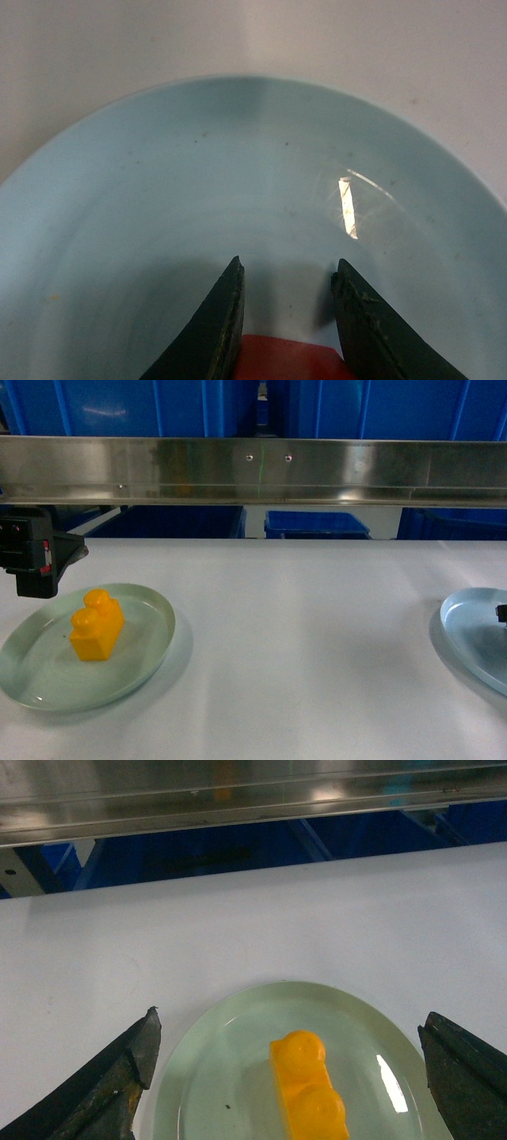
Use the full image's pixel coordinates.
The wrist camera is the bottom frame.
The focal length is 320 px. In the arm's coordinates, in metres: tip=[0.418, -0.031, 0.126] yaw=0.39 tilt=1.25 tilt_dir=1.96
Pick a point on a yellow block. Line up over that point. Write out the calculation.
Yellow block: at (309, 1096)
Going straight down, the gripper lands at: (279, 1110)
Error right in the image ≈ 0.016 m
Error up in the image ≈ 0.004 m
Image right, in the arm's axes = (cos(yaw), sin(yaw)) = (cos(0.39), sin(0.39)) = (0.925, 0.380)
Image up, in the arm's axes = (-sin(yaw), cos(yaw)) = (-0.380, 0.925)
Move = error right * image right + error up * image up = 0.016 * (0.925, 0.380) + 0.004 * (-0.380, 0.925) = (0.013, 0.010) m
New position = tip + move = (0.418, -0.031) + (0.013, 0.010) = (0.431, -0.021) m
Distance to move = sqrt(0.013^2 + 0.010^2) = 0.016 m
Lined up before the move (within 0.02 m)? 0.016 < 0.02, so yes
